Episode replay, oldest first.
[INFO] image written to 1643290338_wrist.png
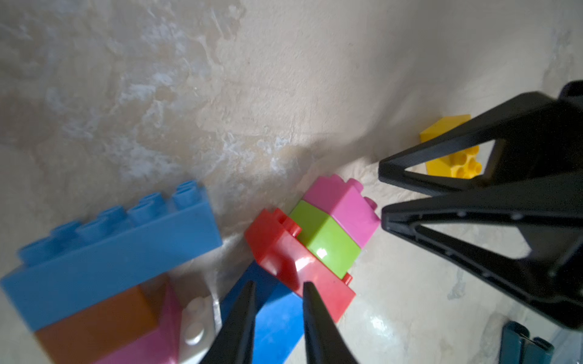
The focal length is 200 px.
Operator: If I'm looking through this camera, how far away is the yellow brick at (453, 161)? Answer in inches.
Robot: 5.7
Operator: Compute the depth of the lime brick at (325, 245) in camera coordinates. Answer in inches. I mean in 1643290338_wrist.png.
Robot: 4.0
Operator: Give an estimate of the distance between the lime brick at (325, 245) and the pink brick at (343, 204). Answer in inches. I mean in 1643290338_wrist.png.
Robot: 0.9
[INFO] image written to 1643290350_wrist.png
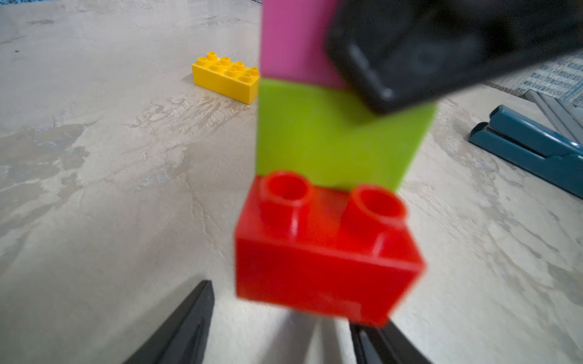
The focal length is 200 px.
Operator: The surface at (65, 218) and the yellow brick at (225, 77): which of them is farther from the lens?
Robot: yellow brick at (225, 77)
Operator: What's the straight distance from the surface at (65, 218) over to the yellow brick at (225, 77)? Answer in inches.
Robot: 6.1
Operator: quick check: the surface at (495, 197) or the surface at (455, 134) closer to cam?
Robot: surface at (495, 197)
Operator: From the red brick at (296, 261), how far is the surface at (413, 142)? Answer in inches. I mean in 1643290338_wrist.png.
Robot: 4.7
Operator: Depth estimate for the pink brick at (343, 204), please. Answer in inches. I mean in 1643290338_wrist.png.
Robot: 4.1
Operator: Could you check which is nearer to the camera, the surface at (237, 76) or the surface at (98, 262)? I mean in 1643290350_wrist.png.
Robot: surface at (98, 262)
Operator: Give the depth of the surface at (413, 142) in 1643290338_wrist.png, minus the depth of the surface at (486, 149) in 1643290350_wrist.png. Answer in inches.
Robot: -2.9
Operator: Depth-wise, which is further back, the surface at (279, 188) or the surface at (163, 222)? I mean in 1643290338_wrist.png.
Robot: surface at (279, 188)
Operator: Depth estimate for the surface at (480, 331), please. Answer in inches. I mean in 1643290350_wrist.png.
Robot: 4.2
